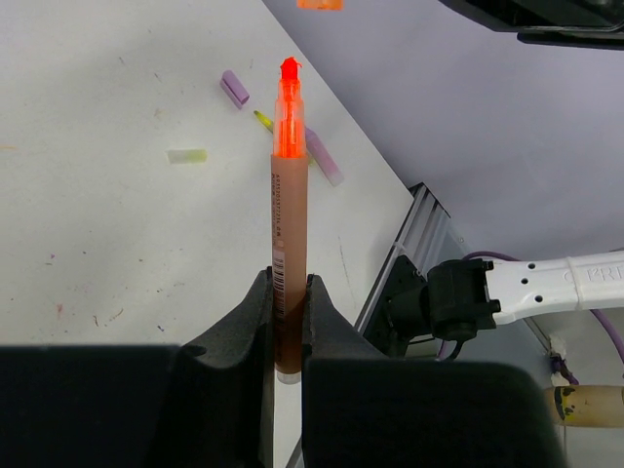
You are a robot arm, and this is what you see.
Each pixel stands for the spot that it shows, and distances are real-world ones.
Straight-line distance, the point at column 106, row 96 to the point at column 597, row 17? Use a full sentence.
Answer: Measured point to point, the point at column 106, row 96 and the point at column 597, row 17 are 39.8 centimeters apart.
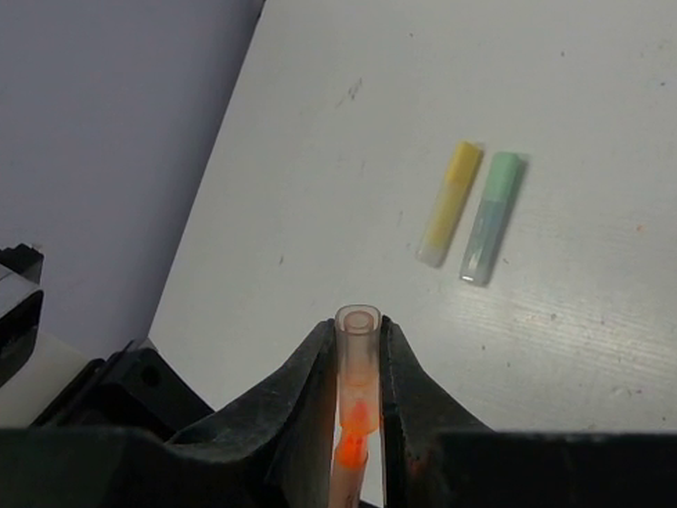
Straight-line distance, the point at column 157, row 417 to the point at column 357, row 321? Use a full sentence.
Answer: Measured point to point, the point at column 157, row 417 and the point at column 357, row 321 are 10.0 centimeters apart.
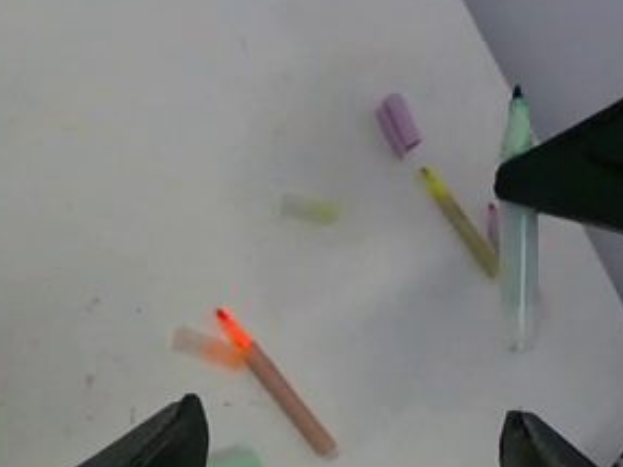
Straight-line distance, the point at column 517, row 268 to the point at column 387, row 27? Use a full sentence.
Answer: Measured point to point, the point at column 517, row 268 and the point at column 387, row 27 are 40.1 centimeters apart.
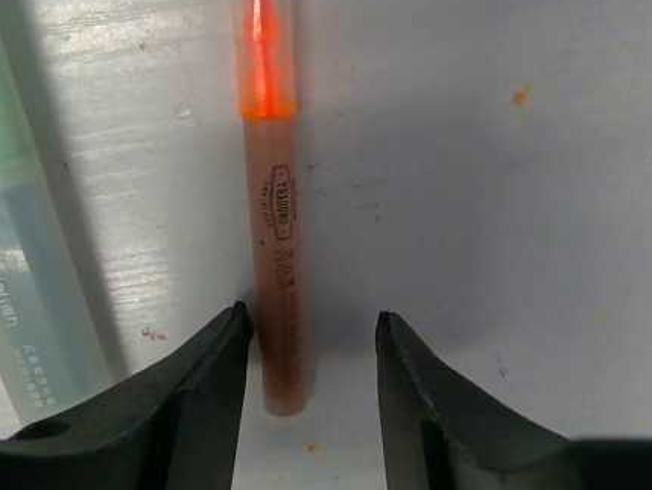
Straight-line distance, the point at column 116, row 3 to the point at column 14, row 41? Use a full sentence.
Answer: Measured point to point, the point at column 116, row 3 and the point at column 14, row 41 are 2.3 centimeters apart.
